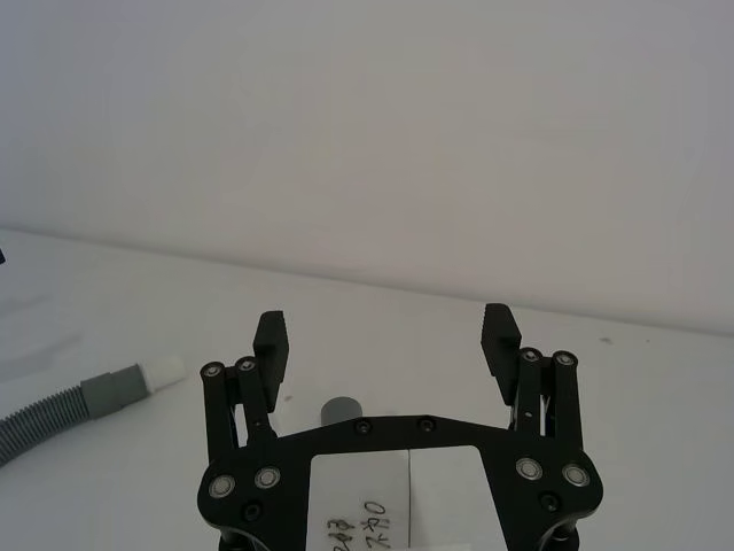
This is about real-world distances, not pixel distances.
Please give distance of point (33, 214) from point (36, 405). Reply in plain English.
11.3 inches
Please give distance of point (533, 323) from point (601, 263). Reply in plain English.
3.0 inches
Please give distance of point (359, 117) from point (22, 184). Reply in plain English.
14.2 inches
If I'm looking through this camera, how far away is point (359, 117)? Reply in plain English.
14.2 inches.
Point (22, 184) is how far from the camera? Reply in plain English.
17.9 inches, roughly.
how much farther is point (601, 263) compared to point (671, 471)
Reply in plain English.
Point (601, 263) sits 4.2 inches further back.
